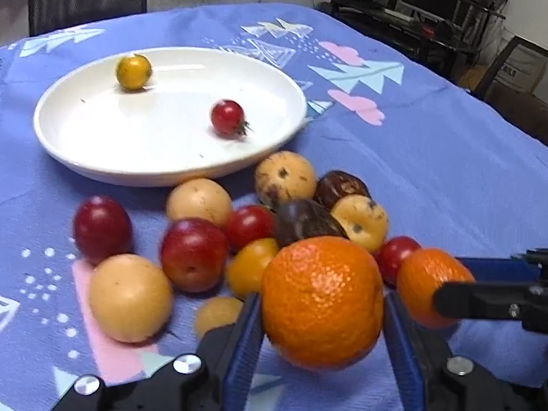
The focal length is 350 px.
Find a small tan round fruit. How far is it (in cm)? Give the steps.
Location: (362, 217)
Edge pixels: (336, 203), (385, 235)
Size in pixels = sqrt((385 - 336)^2 + (235 - 203)^2) = 59 px
Actual size ≈ 3.7 cm
Distance from the camera = focal length * actual size / size in pixels = 350 * 3.7 / 59 = 21.9 cm
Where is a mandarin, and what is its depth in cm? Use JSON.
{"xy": [321, 294], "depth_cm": 9.7}
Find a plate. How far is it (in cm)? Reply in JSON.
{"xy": [148, 137], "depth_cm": 26.9}
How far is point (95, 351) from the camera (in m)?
0.138
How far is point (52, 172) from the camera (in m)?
0.217
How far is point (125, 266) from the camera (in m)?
0.152
